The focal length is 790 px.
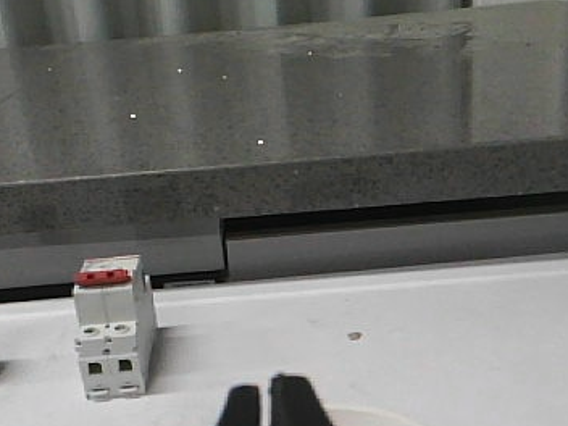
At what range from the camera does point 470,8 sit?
1073mm

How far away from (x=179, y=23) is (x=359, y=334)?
639 mm

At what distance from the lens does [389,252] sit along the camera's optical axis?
60.1 cm

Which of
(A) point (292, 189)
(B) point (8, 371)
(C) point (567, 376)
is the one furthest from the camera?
(A) point (292, 189)

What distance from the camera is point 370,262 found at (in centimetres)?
60.4

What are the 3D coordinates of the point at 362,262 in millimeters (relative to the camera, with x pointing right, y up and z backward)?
(59, -37, -604)

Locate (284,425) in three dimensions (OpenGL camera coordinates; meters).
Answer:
(0.000, -0.026, -0.098)

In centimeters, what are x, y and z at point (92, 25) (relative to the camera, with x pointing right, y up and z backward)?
(-25.0, 24.6, -103.9)

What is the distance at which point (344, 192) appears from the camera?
0.561 metres

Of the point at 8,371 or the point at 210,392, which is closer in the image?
the point at 210,392

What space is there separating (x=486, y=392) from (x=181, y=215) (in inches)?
9.44

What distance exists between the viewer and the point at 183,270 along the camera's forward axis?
0.599 m

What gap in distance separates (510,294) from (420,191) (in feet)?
0.309

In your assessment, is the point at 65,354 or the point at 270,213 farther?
the point at 270,213

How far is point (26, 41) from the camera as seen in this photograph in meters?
1.053

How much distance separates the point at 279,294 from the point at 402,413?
0.534 ft

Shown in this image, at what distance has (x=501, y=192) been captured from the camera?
0.566 m

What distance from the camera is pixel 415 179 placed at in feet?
1.834

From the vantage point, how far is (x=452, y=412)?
439mm

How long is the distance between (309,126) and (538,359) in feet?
0.822

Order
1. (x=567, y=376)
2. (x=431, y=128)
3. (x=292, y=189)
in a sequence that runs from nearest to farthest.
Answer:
(x=567, y=376) < (x=292, y=189) < (x=431, y=128)

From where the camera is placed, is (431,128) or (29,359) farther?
(431,128)

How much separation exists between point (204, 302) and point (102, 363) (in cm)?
12.3
